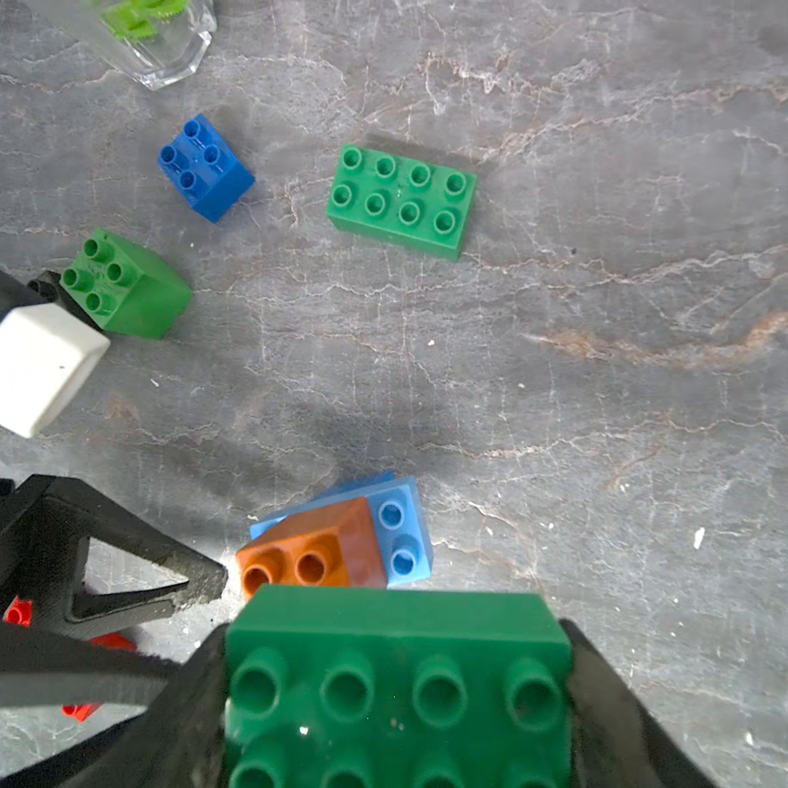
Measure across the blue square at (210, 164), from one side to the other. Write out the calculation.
Actual size ≈ 3.2 cm
Opposite edges: (178, 190), (230, 148)
Apparent size = √((230 − 178)² + (190 − 148)²) = 67 px
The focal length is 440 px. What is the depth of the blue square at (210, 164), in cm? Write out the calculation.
Distance = focal length × actual size / apparent size = 440 × 3.2 / 67 = 21.0 cm
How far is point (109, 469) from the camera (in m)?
0.243
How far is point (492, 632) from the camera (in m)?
0.082
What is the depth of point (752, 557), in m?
0.192
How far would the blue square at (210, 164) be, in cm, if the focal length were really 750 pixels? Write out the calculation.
Distance = focal length × actual size / apparent size = 750 × 3.2 / 67 = 35.8 cm
